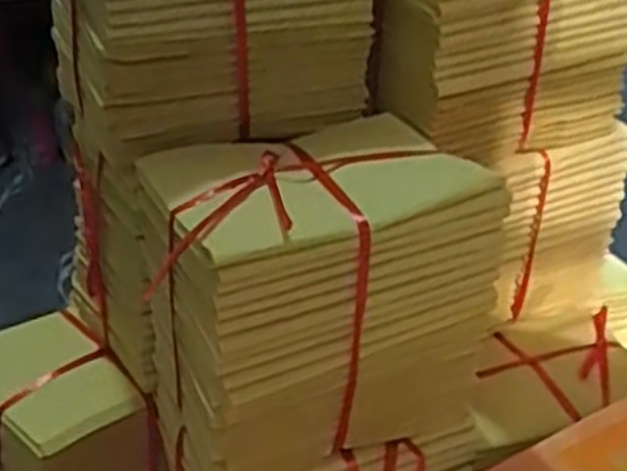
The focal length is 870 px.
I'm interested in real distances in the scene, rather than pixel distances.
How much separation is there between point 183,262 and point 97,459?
7.71 inches

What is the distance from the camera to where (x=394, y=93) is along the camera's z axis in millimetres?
512

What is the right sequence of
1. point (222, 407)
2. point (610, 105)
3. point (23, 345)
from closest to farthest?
point (222, 407)
point (610, 105)
point (23, 345)

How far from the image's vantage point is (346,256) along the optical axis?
1.358 ft

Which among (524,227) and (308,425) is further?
(524,227)

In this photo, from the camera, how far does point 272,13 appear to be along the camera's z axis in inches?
19.36

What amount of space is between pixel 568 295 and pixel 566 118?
5.96 inches

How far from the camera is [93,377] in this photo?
1.859 ft

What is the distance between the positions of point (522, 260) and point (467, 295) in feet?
0.531

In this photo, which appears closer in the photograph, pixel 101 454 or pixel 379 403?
pixel 379 403

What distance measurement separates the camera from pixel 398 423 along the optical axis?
0.481 meters

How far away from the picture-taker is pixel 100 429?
0.530 m

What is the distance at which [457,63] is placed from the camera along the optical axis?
0.501 metres

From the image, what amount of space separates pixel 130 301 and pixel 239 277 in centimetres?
16.9

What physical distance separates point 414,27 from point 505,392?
247mm

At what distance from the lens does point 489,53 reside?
1.661 feet

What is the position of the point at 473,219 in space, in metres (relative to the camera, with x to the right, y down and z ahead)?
(0.081, -0.008, 0.441)

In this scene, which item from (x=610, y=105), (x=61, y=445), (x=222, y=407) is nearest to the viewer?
(x=222, y=407)

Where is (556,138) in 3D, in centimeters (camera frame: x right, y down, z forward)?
(15.8, -6.3, 56.7)

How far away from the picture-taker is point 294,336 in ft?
1.392

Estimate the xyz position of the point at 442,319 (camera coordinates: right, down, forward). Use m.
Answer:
(0.068, 0.044, 0.463)

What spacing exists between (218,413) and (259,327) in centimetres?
5.1
